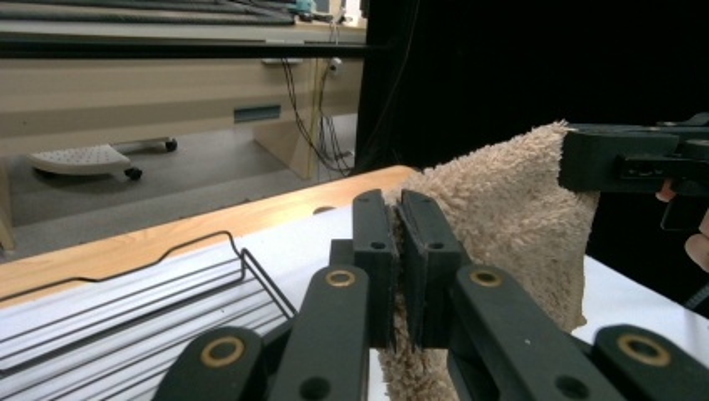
Q: What's the depth to pixel column 485, row 221?
A: About 12.5 centimeters.
Q: What's the distance between pixel column 485, row 221 and pixel column 445, row 239?
A: Roughly 5.1 centimeters.
Q: From the camera's viewpoint, is pixel column 179, row 29 closer in than pixel column 244, row 91? Answer yes or no.
A: yes
Q: I want to know how far pixel column 117, row 86 is from the camera.
A: The camera is 119.0 centimeters from pixel column 117, row 86.
Q: What's the difference between how far pixel column 372, row 114 is and how far pixel column 276, row 278 is from the camera?
A: Something like 116.7 centimeters.
Q: Find the depth of pixel column 445, row 239.
A: Pixel column 445, row 239 sits about 8.1 centimeters away.
Q: Could you tell me how far apart pixel column 372, row 114 and pixel column 117, row 86 really are?
A: They're about 93.8 centimeters apart.
Q: Please estimate how far pixel column 244, row 91 lies from pixel column 179, row 29.
A: Around 34.1 centimeters, point to point.
